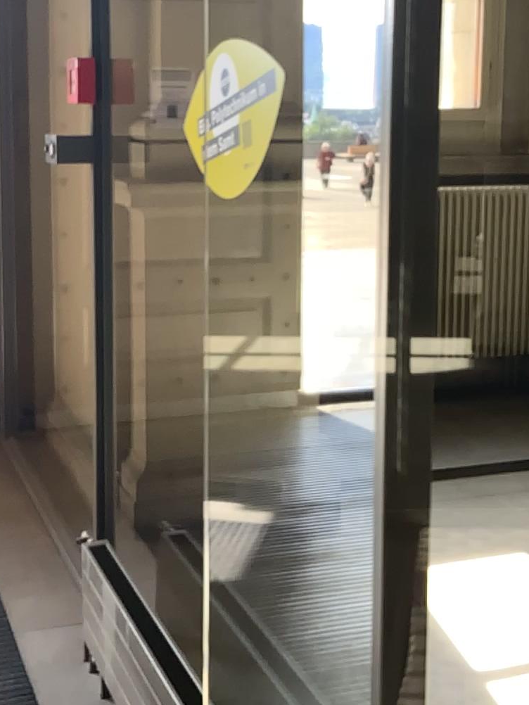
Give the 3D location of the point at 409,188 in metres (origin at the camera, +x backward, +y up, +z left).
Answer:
(-1.58, 0.23, -0.20)

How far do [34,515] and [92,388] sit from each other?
1173mm

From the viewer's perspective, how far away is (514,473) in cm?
500

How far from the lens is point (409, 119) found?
1.57 metres

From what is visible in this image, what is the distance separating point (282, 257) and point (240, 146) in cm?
214

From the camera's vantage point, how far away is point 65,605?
3.61m

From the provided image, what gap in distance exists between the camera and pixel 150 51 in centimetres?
413

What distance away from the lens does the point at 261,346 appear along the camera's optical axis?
4375 millimetres

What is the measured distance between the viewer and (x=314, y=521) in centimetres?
437

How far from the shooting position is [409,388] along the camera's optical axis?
5.29 ft

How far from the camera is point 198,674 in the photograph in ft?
7.88

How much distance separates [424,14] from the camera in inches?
60.6

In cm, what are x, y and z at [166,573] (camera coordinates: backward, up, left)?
(-384, -73, 33)

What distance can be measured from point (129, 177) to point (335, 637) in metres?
1.77

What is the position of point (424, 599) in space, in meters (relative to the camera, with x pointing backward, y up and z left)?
(-3.71, -0.78, -0.51)
